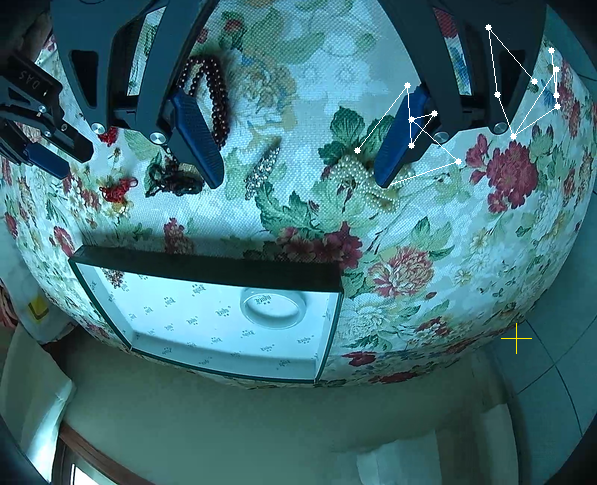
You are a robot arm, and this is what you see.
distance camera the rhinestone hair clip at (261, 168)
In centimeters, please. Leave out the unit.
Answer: 15.1
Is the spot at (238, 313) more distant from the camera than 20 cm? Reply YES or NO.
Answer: YES
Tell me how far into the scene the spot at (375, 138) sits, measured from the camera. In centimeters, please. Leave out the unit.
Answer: 14.2
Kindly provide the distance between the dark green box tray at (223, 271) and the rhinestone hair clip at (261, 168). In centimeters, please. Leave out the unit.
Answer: 9.4
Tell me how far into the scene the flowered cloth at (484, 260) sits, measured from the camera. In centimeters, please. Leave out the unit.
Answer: 20.1
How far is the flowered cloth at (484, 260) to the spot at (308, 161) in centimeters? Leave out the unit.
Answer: 22.6
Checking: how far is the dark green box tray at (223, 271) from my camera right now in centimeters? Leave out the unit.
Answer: 19.0
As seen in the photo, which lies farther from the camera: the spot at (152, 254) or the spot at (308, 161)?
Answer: spot at (152, 254)
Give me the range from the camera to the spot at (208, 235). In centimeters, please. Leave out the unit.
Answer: 19.5
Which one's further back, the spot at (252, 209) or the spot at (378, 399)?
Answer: spot at (378, 399)
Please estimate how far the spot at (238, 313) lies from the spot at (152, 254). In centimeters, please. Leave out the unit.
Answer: 11.9
